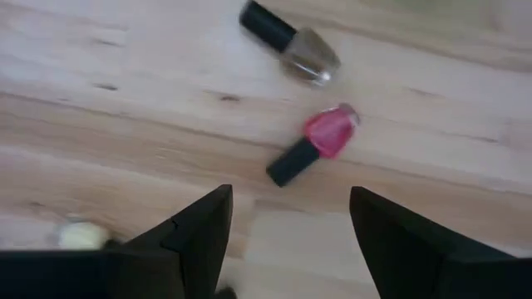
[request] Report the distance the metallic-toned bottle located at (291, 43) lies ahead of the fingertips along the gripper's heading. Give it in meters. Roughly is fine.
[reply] approx. 0.06 meters
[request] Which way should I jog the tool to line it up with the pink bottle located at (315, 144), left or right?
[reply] right
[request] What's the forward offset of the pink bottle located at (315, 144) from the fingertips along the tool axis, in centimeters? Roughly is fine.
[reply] approx. 5 centimeters
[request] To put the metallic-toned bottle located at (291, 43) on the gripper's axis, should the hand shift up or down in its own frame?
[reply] up
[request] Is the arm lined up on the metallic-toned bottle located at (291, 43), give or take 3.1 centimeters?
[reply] no
